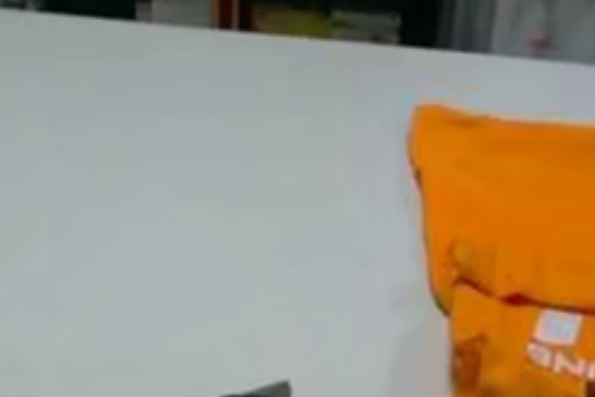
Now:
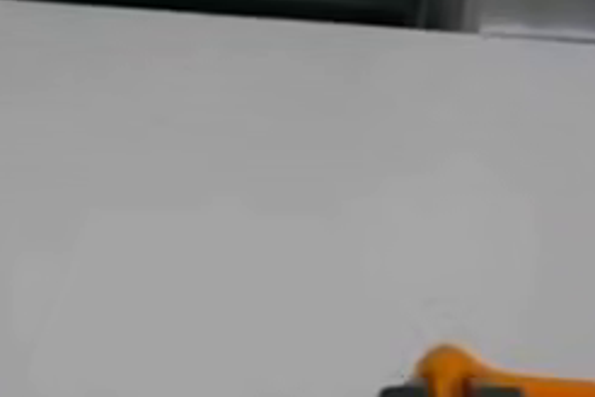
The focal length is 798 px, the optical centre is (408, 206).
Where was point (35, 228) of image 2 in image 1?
[170, 133]
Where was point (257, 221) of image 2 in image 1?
[314, 138]
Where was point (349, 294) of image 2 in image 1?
[375, 173]
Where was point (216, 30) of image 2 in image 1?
[283, 44]
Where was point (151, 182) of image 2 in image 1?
[243, 117]
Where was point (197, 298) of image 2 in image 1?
[276, 169]
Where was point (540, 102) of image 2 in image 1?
[518, 92]
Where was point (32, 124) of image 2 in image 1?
[161, 86]
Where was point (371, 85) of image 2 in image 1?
[394, 78]
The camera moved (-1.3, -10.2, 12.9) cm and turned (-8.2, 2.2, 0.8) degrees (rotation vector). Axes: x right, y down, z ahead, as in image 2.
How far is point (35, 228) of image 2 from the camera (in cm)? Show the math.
Same point in image 1: (170, 133)
Lens distortion: small
With the camera's turn undone = (170, 133) rotated by (8.2, -2.2, -0.8) degrees = (128, 18)
Shift in y = 18 - 228 = -210 px
Pixels from centre = 18 - 206 = -188 px
Depth = (focal length * move down - pixels from centre * move ahead) / shift = (798 * (-10.2) - (-188) * 12.9) / (-210) = (-8139.6 - (-2425.2)) / (-210) = -5714.4 / (-210) = 27.2 cm
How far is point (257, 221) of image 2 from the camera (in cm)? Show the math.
Same point in image 1: (314, 138)
Lens distortion: small
With the camera's turn undone = (314, 138) rotated by (8.2, -2.2, -0.8) degrees = (278, 22)
Shift in y = 22 - 221 = -199 px
Pixels from centre = 22 - 206 = -184 px
Depth = (focal length * move down - pixels from centre * move ahead) / shift = (798 * (-10.2) - (-184) * 12.9) / (-199) = (-8139.6 - (-2373.6)) / (-199) = -5766 / (-199) = 29.0 cm
